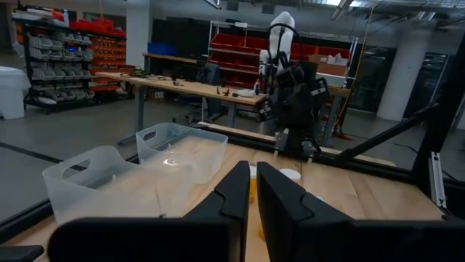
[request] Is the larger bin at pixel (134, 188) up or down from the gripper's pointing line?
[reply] down
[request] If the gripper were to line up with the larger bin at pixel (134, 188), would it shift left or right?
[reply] left
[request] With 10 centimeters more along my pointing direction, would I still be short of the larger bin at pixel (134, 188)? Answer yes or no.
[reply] yes
